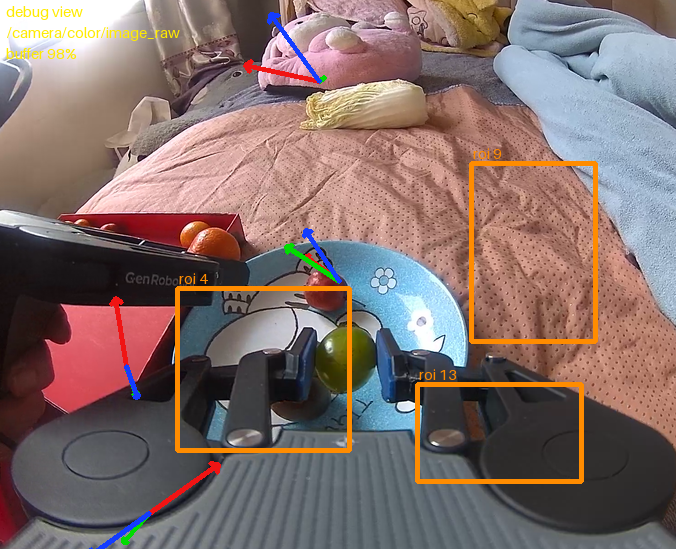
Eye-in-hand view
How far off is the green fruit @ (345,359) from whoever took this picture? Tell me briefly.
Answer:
Depth: 132 millimetres.
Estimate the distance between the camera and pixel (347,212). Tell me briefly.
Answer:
Close to 360 millimetres.
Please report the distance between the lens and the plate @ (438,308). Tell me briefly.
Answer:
Maybe 240 millimetres.
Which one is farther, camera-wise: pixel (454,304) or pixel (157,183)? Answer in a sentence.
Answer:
It would be pixel (157,183).
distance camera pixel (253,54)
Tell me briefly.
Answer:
About 1512 millimetres from the camera.
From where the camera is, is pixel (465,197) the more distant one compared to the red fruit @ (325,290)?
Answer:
yes
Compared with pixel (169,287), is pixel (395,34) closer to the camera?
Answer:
no
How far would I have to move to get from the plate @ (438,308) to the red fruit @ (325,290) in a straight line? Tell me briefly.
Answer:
Roughly 86 millimetres.
